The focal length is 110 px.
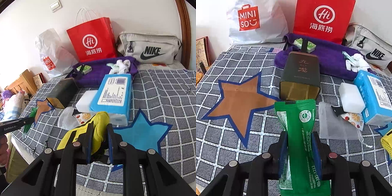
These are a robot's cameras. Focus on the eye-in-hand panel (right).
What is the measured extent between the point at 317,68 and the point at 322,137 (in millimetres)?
149

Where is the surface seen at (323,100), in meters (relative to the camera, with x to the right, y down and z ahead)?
(0.072, 0.006, 0.261)

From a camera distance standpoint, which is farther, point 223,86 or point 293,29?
point 293,29

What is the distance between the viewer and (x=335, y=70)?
0.30m

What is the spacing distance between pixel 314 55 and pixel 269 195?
0.32 metres

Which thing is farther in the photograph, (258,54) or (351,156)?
(258,54)

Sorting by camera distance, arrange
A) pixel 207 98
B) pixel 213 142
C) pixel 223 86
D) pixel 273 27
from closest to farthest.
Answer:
pixel 213 142 < pixel 207 98 < pixel 223 86 < pixel 273 27

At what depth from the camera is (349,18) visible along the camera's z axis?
1.087 ft

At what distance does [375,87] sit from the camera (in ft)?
0.79

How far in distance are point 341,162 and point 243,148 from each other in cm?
17.2

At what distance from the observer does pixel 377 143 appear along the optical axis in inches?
7.88

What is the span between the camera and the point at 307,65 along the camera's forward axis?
23.9 centimetres

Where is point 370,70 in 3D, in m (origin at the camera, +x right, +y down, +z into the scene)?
(0.287, -0.109, 0.338)

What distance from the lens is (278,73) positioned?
0.985ft

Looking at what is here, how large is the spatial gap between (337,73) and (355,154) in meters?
0.23

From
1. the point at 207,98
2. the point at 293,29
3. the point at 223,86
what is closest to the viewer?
the point at 207,98

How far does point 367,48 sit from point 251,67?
0.51 meters

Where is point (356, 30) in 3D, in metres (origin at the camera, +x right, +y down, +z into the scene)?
(0.286, -0.323, 0.382)

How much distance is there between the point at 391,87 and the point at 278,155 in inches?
22.64

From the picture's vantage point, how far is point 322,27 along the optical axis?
1.266ft

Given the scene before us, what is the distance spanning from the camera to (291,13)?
1.348 feet

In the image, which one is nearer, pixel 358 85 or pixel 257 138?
pixel 257 138

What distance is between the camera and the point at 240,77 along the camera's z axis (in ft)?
0.91
